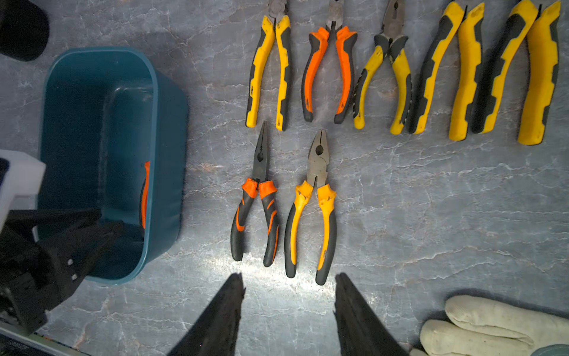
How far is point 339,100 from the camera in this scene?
23.8cm

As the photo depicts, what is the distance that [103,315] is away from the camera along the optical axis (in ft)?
0.998

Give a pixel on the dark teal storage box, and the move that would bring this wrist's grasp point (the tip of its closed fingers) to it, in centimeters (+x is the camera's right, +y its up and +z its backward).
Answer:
(166,129), offset (-13.8, 9.7, -13.3)

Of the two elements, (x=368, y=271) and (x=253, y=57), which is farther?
(x=253, y=57)

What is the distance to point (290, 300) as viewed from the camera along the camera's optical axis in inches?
9.78

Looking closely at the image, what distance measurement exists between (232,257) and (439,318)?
0.810ft

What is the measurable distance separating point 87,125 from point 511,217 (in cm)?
52.5

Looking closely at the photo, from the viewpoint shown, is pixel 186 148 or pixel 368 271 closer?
pixel 368 271

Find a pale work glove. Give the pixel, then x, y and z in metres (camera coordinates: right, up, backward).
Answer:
(492, 327), at (0.208, -0.145, -0.200)

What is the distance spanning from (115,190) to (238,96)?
0.740ft

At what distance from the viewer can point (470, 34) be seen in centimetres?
19.7

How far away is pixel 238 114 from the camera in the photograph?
263mm

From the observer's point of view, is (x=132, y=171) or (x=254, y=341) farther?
(x=132, y=171)

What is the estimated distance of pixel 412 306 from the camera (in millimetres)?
222

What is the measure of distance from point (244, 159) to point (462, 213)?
255 mm

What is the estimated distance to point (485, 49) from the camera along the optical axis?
0.684 ft

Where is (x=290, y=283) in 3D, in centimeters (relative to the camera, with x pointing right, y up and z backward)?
(0.6, -12.9, -24.9)

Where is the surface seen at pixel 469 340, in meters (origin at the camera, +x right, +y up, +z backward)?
(0.185, -0.157, -0.200)

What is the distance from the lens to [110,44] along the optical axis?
0.995 ft
